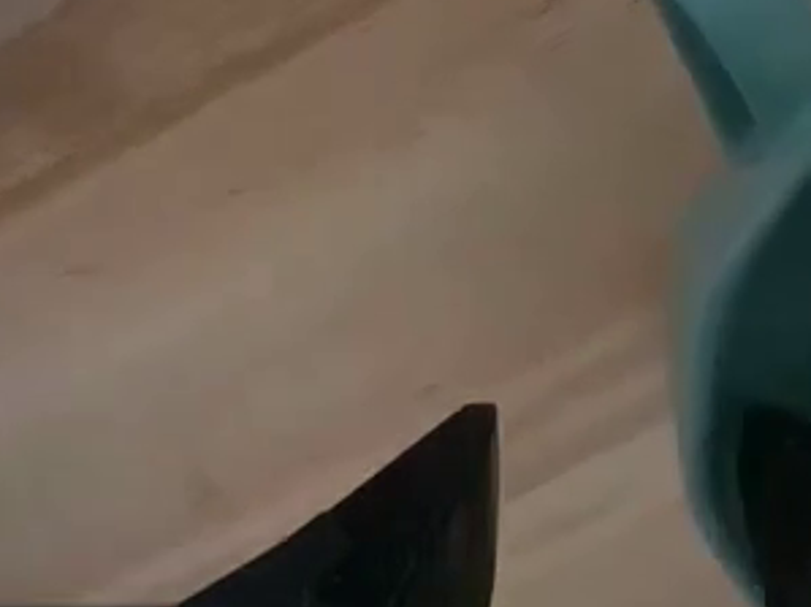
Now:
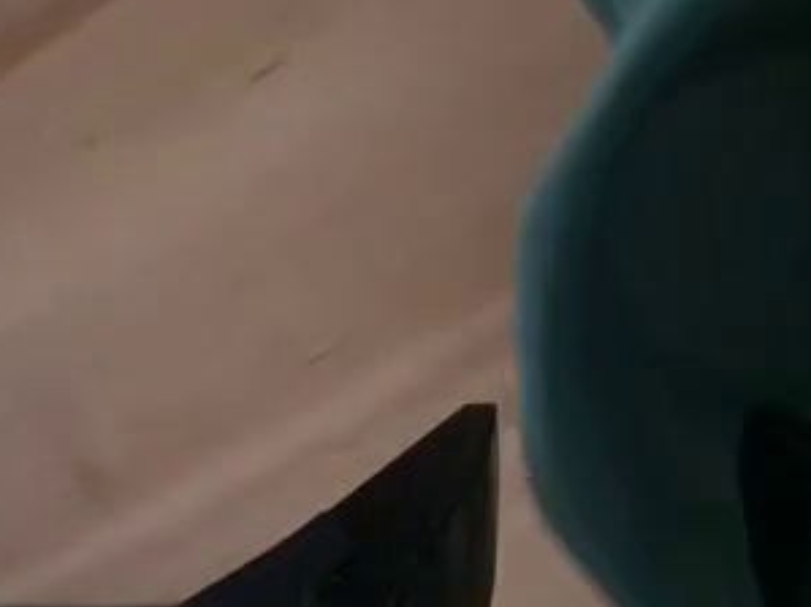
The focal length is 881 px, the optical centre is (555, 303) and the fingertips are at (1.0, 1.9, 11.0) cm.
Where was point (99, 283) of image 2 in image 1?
[234, 315]
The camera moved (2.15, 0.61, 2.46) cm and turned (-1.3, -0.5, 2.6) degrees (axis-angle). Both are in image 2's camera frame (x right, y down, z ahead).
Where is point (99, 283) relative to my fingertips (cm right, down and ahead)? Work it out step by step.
Same point in image 1: (234, 315)
Lens distortion: small
Corrected for the turn = (234, 315) rotated by (1.3, 0.5, -2.6) degrees = (243, 309)
Disparity in x = 243 − 99 = 144 px
Pixels from centre = 243 − 555 = -312 px
Depth = (focal length × move right − pixels from centre × move ahead) ÷ disparity = (881 × 2.15 − (-312) × 2.46) ÷ 144 = (1894.15 − (-767.52)) ÷ 144 = 2661.67 ÷ 144 = 18.5 cm
Right of the camera = (x − centre x) × depth ÷ focal length = (99 − 555) × 18.5 ÷ 881 = -9.6 cm
Down from the camera = (y − centre y) × depth ÷ focal length = (283 − 303) × 18.5 ÷ 881 = -0.4 cm
Offset = (right, down, depth) − fingertips = (-9.6, -0.4, 18.5) − (1.0, 1.9, 11.0) = (-10.6, -2.3, 7.5) cm
Between the fingers? no
